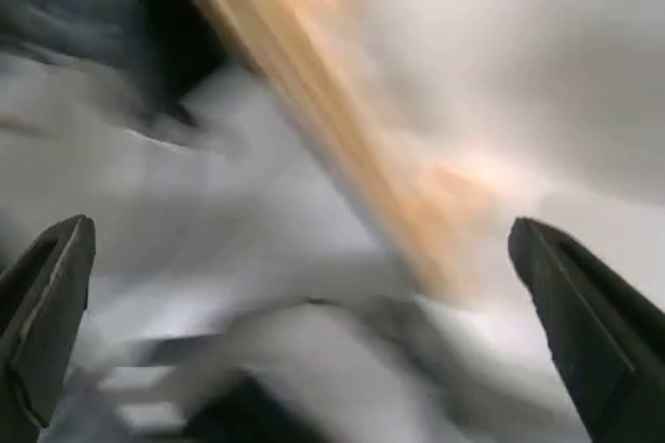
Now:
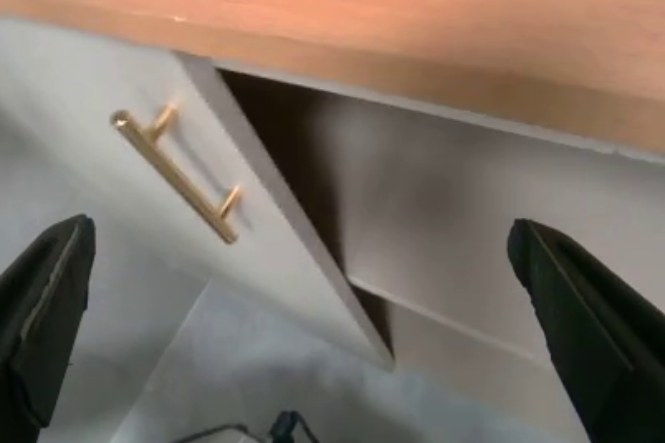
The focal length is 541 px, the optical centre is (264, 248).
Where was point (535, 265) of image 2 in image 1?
on the gripper
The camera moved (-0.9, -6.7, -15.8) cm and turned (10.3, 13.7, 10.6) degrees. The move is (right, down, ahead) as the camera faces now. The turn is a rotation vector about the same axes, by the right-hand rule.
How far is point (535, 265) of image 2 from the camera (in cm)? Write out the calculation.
Match in image 1: it moves with the camera, so can't triangulate
Estimated depth ≈ 12.2 cm
